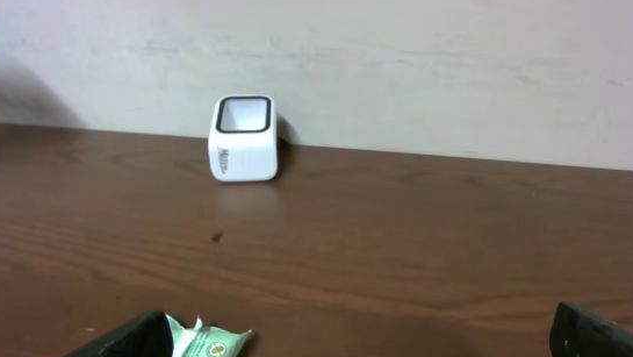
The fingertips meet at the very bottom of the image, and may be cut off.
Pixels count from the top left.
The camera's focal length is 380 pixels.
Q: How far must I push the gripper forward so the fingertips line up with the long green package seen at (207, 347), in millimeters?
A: About 116 millimeters, forward only.
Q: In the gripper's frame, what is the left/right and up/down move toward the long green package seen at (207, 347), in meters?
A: You'd move 0.099 meters left and 0.121 meters down.
